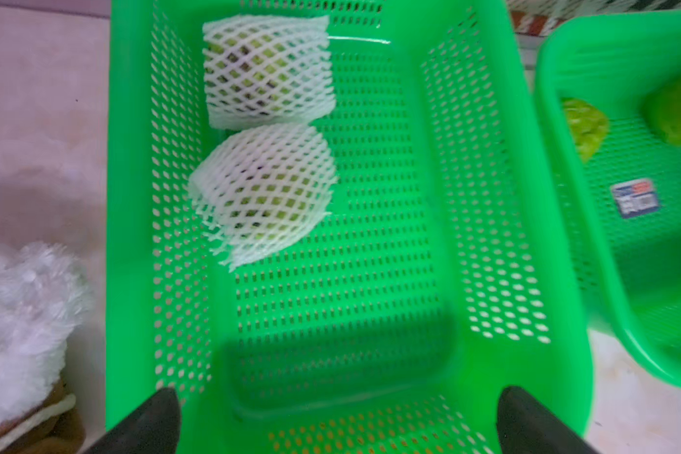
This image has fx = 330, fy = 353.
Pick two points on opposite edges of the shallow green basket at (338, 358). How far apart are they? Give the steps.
Actual size ≈ 27.0 cm
Edges: (108, 222), (560, 222)
Size in the image = 560 - 108 = 452 px
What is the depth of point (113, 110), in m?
0.179
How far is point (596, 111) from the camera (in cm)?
28.5
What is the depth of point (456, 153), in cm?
28.6
